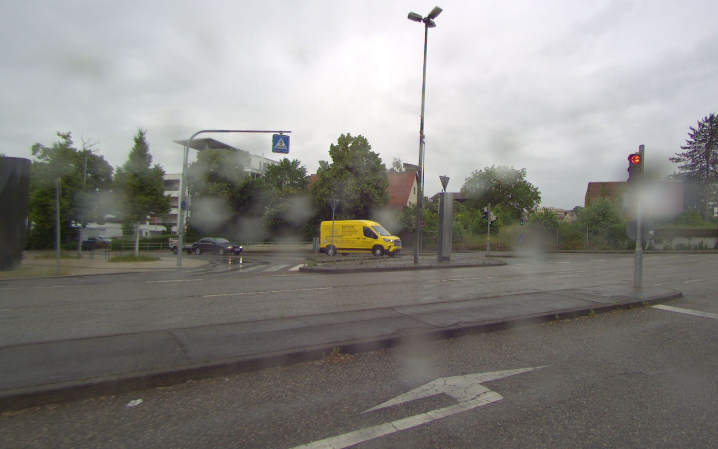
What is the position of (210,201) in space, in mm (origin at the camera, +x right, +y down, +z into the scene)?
(-16713, -2521, 45936)

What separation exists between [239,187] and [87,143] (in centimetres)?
2821

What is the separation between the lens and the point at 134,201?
23683mm

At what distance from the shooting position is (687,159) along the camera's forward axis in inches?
2461

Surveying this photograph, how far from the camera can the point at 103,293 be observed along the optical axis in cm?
849

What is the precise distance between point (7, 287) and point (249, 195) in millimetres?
35347

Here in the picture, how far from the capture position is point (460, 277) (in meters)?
11.7

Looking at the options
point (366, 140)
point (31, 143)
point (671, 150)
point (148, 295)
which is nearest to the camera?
point (148, 295)

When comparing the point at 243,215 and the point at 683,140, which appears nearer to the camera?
the point at 243,215

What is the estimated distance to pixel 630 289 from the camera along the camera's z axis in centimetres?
875

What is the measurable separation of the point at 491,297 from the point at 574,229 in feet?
107

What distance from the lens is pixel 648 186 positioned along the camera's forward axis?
63.3 meters

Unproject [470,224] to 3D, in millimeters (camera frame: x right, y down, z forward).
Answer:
(11590, 50, 41426)

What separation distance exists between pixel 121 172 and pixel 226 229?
23.0m

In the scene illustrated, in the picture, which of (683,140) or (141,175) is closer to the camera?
(141,175)

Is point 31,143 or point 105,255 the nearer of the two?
point 105,255

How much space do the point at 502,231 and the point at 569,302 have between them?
3503cm

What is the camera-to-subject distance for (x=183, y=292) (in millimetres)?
8587

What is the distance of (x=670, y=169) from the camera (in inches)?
2445

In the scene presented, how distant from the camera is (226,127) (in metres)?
20.0

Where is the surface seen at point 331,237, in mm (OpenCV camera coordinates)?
(-1885, 843, 28078)

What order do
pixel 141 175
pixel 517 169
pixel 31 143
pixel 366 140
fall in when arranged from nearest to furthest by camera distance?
pixel 141 175
pixel 366 140
pixel 31 143
pixel 517 169

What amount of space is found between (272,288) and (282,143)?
40.3 feet
